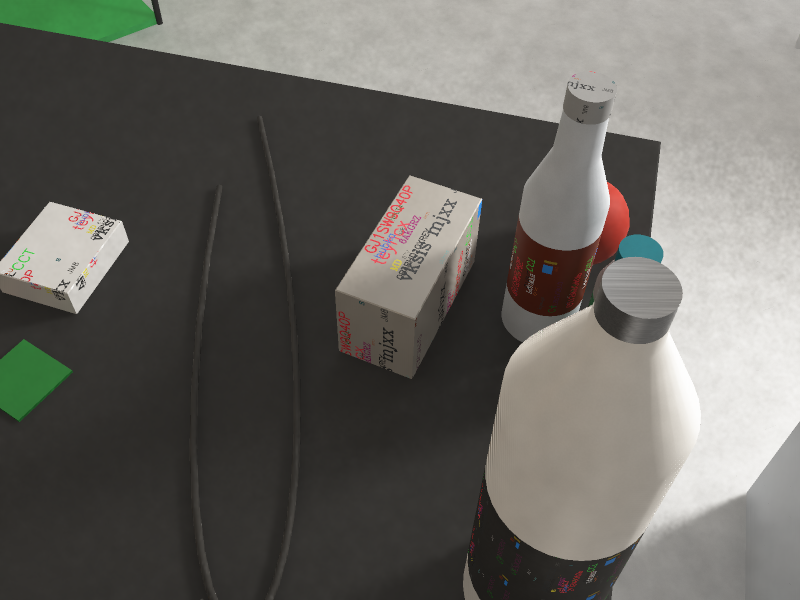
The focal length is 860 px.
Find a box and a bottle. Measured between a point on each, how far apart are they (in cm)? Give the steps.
Box: pixel (407, 276), depth ≈ 62.9 cm
Bottle: pixel (584, 444), depth ≈ 35.2 cm
Offset across the image ≈ 10.3 cm
Depth offset = 62.9 - 35.2 = 27.7 cm
Total distance = √(offset across the image² + depth offset²) = √(10.3² + 27.7²) = 29.6 cm
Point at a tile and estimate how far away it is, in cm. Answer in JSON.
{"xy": [28, 379], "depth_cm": 65.7}
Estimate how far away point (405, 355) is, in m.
0.644
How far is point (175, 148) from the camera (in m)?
0.824
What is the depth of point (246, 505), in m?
0.599
